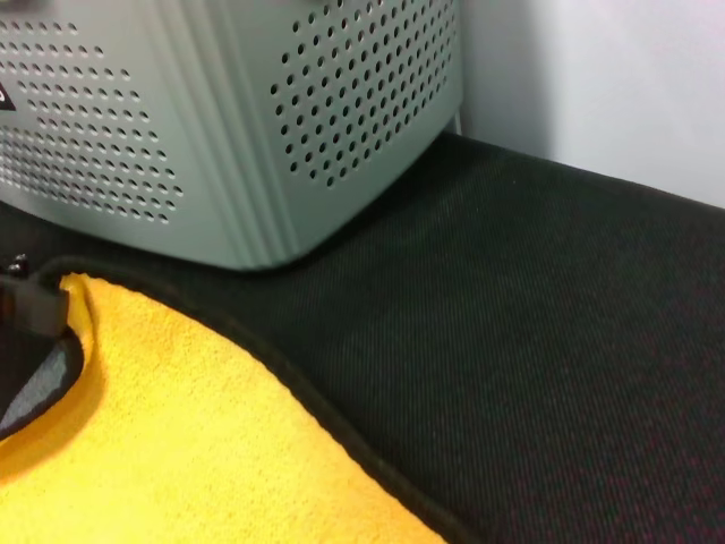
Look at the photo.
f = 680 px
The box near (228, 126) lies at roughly 322 millimetres from the camera.
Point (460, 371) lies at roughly 305 millimetres from the camera.
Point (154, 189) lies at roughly 362 millimetres from the camera.
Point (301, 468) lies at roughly 276 millimetres from the camera.
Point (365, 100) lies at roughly 377 millimetres from the camera.
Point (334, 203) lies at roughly 385 millimetres from the camera.
